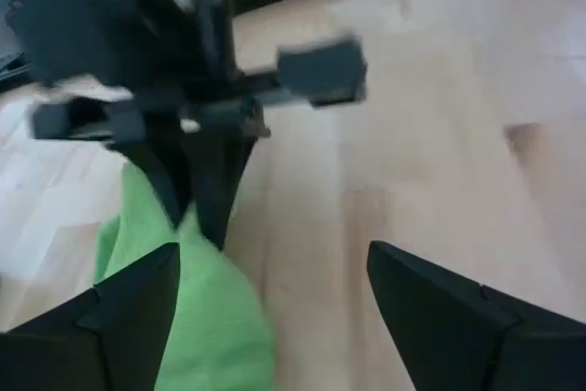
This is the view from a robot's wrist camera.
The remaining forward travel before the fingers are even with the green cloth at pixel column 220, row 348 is 32 mm.
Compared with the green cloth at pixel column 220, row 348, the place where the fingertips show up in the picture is higher.
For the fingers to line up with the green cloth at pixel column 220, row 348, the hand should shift 21 mm to the left.
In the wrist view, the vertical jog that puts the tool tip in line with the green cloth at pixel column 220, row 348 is 64 mm down.
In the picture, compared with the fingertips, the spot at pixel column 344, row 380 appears lower.
